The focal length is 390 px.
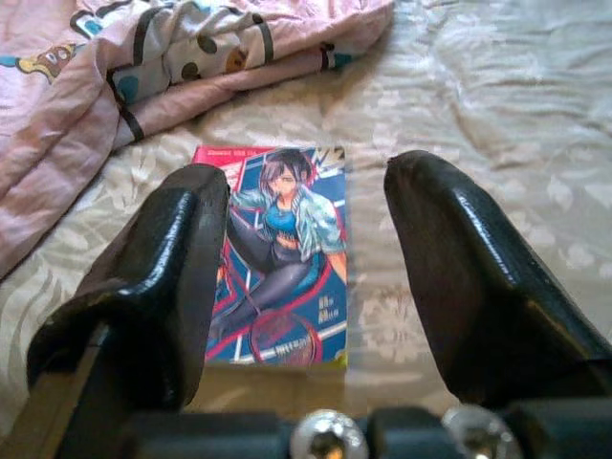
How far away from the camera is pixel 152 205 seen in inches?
2.68

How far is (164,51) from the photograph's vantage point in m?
0.393

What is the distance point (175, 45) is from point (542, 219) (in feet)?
1.274

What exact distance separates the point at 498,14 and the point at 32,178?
60.1 cm

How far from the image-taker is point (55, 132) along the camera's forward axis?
0.332 meters

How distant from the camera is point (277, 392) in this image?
0.828 ft

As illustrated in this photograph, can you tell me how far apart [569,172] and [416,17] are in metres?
0.317

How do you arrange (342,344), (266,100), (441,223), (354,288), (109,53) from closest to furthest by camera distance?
(441,223) → (342,344) → (354,288) → (109,53) → (266,100)

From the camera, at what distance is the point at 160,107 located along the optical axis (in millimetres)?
396

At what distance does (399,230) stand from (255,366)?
184 mm

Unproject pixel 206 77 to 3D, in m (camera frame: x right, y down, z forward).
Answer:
(-0.105, -0.161, 0.417)

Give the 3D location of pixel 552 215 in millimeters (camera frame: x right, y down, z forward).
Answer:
(211, -8, 320)

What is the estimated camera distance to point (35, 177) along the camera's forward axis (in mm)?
322

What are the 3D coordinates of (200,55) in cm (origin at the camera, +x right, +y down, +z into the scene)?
(-10.8, -18.0, 40.5)

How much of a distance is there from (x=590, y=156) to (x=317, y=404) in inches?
13.41

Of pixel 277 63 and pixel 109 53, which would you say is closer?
pixel 109 53

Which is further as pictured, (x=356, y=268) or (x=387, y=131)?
(x=387, y=131)

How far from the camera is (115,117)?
1.215 feet

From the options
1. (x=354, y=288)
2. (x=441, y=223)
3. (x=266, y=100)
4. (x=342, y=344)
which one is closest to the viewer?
(x=441, y=223)

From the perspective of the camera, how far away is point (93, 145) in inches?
13.93

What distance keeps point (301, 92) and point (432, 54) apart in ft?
0.600

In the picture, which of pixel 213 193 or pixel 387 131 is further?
pixel 387 131

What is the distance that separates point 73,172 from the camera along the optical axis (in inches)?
13.40
